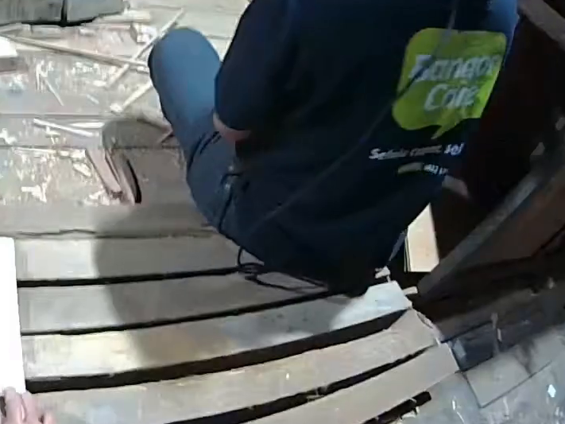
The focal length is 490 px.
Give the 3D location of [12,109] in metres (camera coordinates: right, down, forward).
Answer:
(-0.620, -0.228, 0.991)

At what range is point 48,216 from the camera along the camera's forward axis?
75.2 centimetres

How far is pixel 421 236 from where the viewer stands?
45.99 inches

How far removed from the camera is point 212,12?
164.7 centimetres

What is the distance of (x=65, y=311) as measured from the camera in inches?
26.66

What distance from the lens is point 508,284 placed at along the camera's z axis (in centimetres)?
136.8

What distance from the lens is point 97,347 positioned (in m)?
0.672

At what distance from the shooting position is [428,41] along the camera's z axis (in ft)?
1.809

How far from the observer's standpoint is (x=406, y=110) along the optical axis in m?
0.615

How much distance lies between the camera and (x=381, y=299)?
3.347ft

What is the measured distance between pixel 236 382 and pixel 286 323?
154 mm

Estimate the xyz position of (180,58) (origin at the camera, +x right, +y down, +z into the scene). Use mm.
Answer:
(-193, -295, 895)

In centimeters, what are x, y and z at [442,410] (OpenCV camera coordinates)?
(40.8, 48.2, 107.6)
